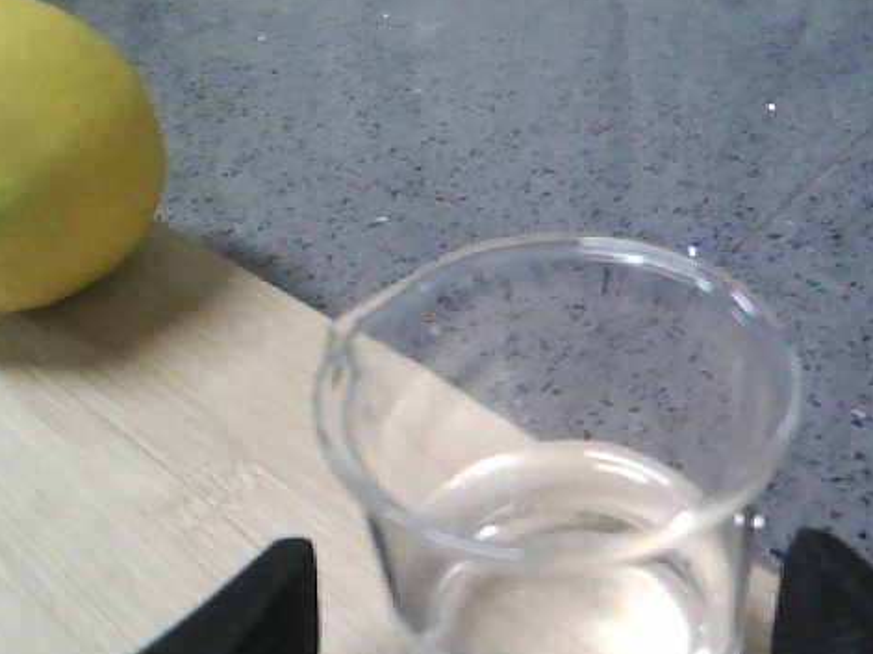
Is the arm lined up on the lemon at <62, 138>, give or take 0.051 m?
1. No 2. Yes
1.
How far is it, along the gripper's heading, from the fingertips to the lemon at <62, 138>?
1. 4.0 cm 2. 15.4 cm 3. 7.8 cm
3.
